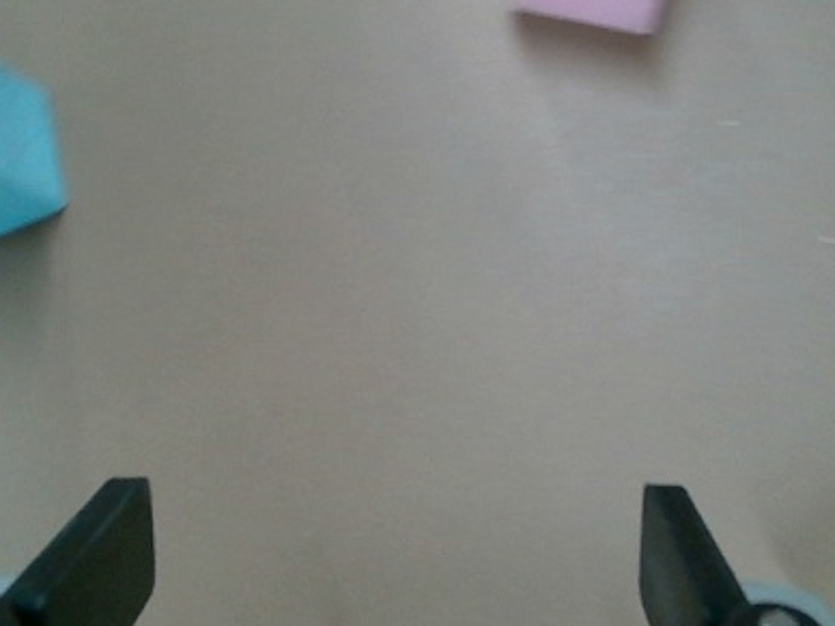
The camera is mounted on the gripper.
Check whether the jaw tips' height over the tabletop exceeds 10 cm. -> Yes.
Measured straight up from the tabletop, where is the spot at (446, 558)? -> It's 0.0 cm up.
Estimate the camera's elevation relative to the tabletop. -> The camera is at 31.6 cm.
